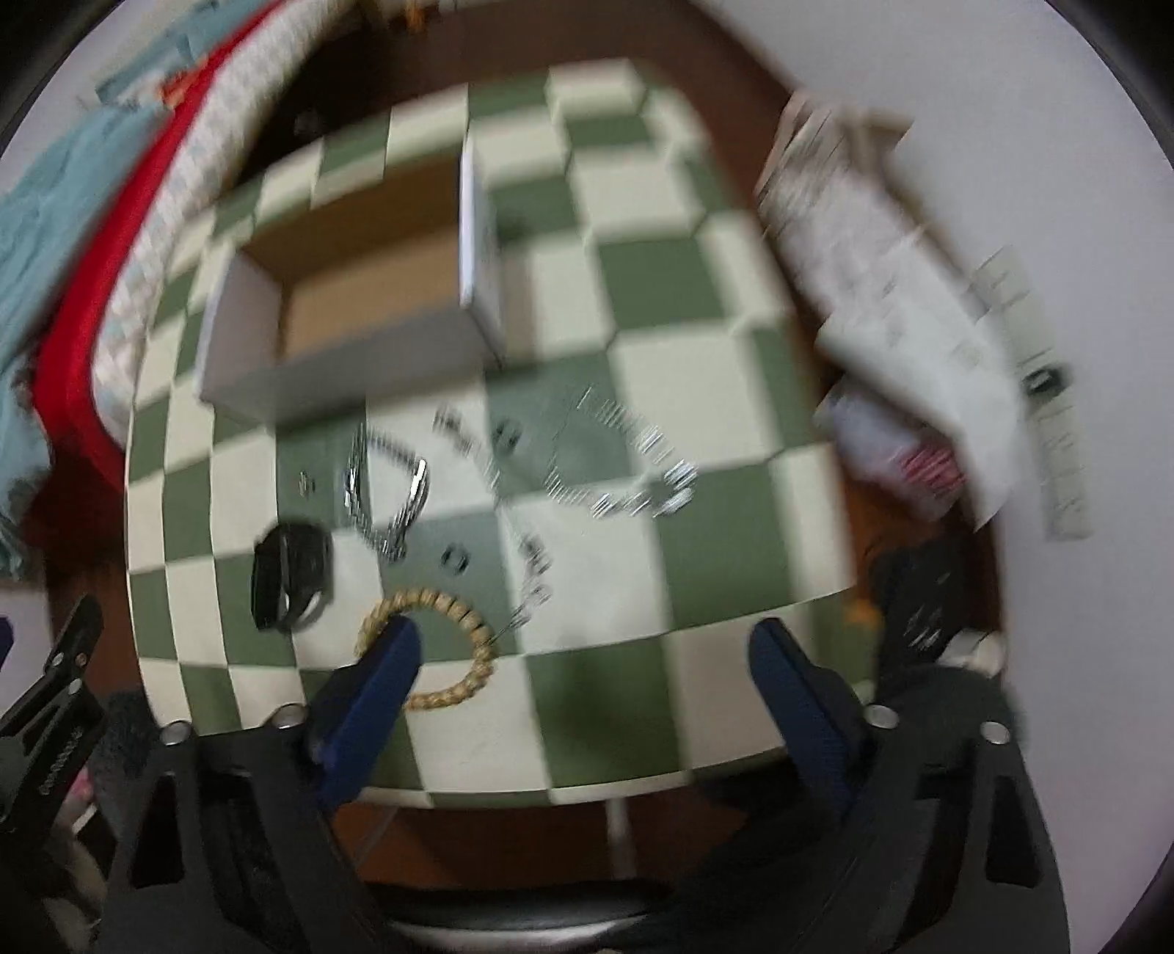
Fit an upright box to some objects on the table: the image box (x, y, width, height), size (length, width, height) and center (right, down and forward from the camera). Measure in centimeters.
1. black watch: [252, 522, 79, 113]; [6.8, 5.9, 3.1]; [-17.8, 5.9, 21.9] cm
2. white cardboard box: [195, 147, 308, 277]; [19.3, 13.7, 7.2]; [-14.4, -11.4, 22.5] cm

